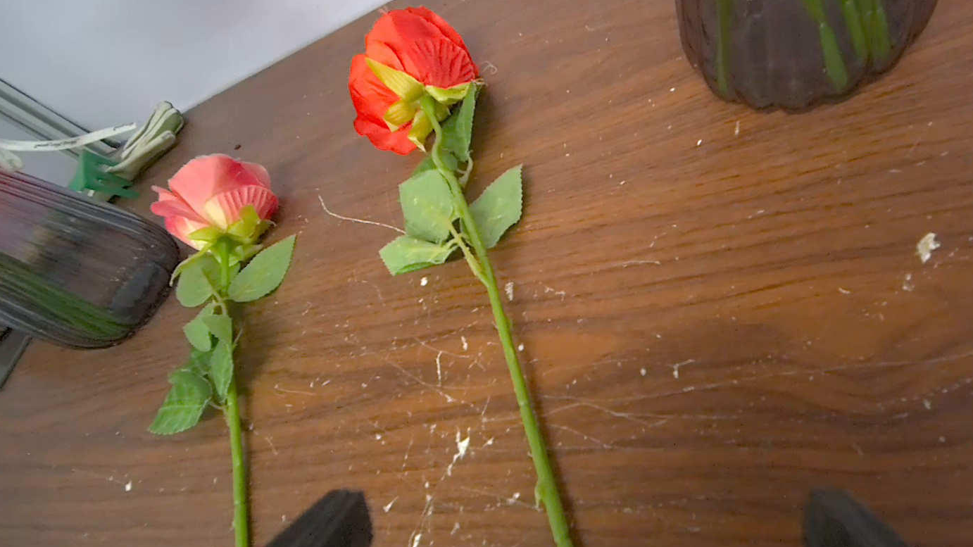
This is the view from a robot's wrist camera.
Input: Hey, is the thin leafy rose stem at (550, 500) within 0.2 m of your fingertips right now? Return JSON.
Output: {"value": true}
